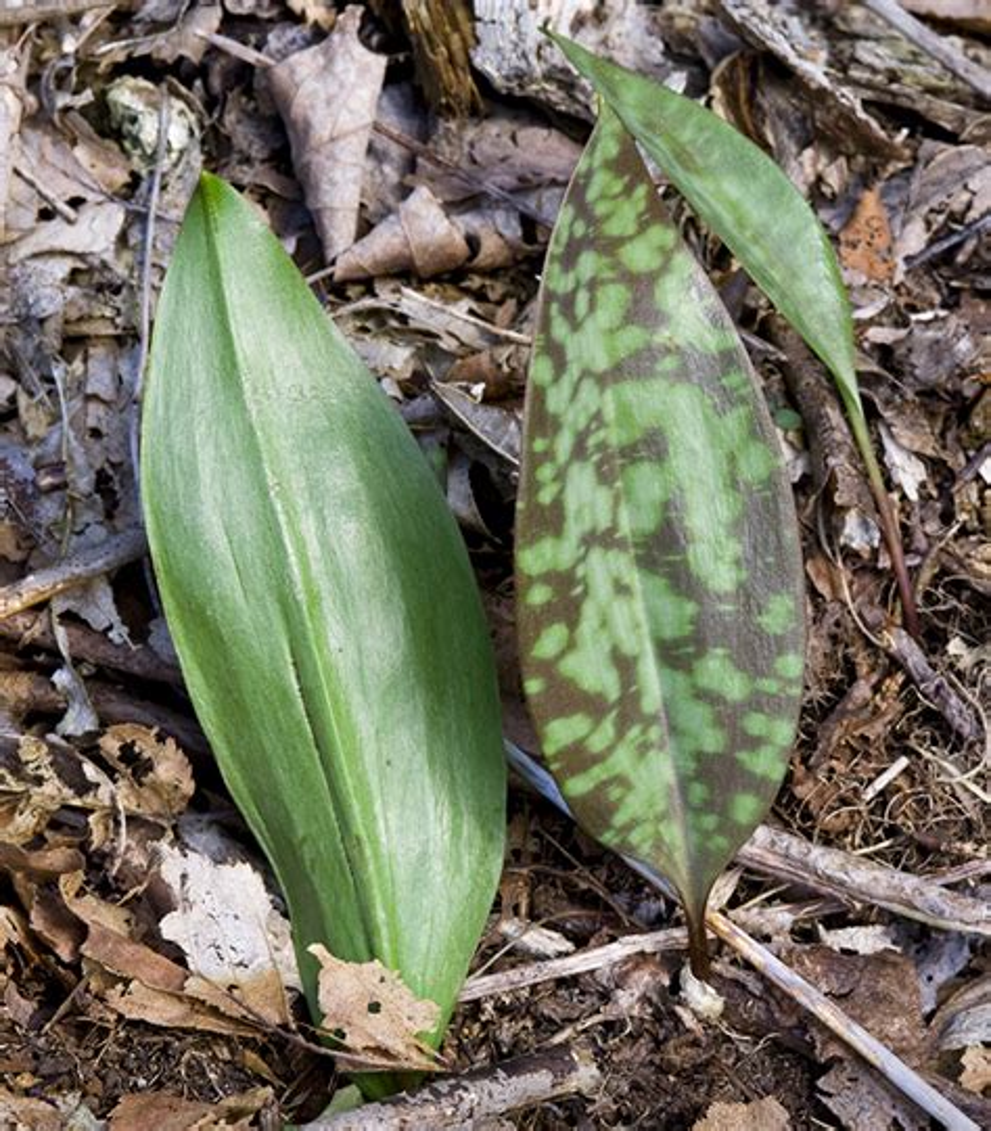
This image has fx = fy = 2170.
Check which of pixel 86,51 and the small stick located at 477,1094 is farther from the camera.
Pixel 86,51.
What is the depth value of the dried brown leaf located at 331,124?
13.9 in.
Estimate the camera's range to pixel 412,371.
13.1 in.
